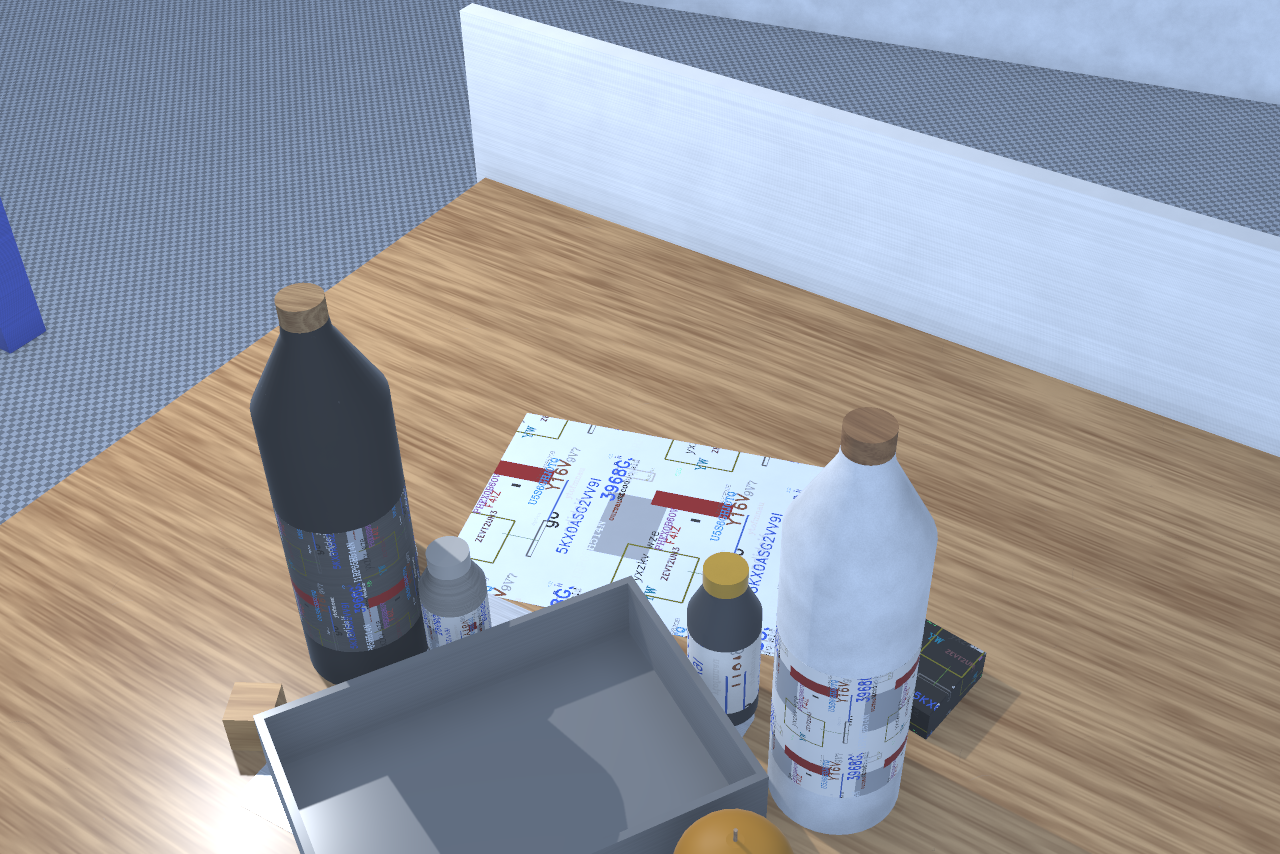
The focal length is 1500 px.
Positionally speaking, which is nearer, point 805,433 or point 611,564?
point 611,564

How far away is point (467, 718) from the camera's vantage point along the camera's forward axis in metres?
1.046

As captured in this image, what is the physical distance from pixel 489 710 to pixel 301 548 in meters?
0.178

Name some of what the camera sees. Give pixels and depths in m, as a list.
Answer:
- bin (516, 743): 1.028 m

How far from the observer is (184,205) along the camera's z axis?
2.723m

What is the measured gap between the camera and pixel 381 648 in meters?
1.049

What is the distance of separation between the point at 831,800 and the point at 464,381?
55.1 centimetres

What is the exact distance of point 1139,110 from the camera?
292.0cm

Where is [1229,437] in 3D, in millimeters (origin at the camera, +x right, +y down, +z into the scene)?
(493, 9, 1257)

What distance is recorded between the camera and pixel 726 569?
97.2cm

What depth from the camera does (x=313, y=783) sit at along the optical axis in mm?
1006

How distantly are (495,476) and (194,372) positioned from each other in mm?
1256

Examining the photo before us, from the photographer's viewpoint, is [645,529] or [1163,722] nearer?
[1163,722]

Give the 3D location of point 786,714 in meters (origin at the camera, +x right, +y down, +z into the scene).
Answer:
(0.090, 0.177, 0.925)

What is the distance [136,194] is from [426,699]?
1.976 meters

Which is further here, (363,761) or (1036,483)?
(1036,483)

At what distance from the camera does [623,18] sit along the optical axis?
3.271 metres

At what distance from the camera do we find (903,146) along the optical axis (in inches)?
50.36
